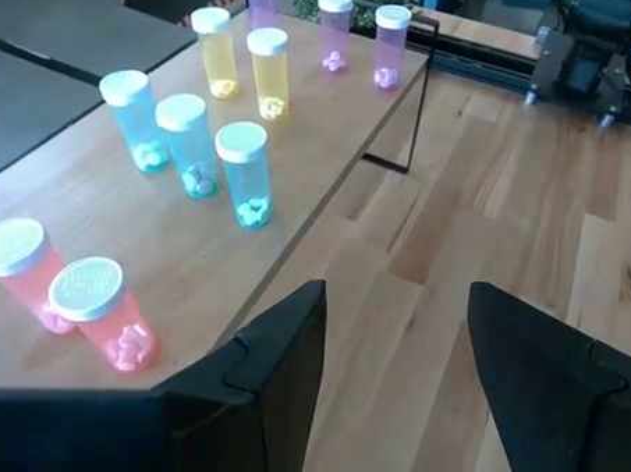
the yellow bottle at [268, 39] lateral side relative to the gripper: left
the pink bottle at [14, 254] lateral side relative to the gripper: left
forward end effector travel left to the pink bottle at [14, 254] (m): 0.07
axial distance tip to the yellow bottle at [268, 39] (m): 0.23
